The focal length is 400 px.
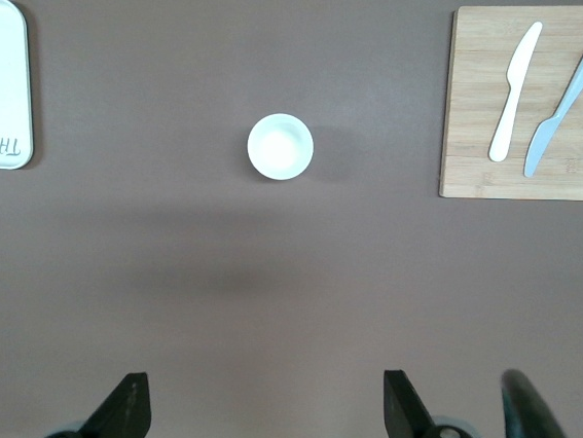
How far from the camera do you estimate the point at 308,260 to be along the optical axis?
1.866ft

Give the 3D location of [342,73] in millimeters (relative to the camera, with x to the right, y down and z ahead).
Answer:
(68, -191, 528)

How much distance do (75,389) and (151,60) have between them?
1.679 ft

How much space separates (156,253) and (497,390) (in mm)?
548

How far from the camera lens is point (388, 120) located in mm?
535

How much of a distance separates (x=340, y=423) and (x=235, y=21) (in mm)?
600

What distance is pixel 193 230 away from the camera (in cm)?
56.9

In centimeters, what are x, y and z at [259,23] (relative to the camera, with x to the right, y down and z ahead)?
(-4.1, -25.5, 52.3)

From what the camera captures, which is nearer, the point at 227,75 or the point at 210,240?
the point at 227,75

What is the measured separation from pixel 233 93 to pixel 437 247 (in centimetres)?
35.2

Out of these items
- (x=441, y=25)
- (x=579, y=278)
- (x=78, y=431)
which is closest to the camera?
(x=78, y=431)

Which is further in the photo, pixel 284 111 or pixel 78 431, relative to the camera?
pixel 284 111

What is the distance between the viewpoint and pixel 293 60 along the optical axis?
0.529 metres

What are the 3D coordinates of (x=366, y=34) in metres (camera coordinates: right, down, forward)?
(0.097, -0.239, 0.520)

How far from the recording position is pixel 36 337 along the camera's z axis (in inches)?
23.81

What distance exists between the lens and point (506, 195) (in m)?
0.531

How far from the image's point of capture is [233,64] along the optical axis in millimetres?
532

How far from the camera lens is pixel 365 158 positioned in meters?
0.544

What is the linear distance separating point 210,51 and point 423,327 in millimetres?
487

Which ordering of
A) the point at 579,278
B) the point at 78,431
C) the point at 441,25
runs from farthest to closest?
1. the point at 579,278
2. the point at 441,25
3. the point at 78,431

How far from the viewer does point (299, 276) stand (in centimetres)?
57.3

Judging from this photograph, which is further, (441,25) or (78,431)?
(441,25)

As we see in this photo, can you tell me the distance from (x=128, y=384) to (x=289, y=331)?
0.467 m
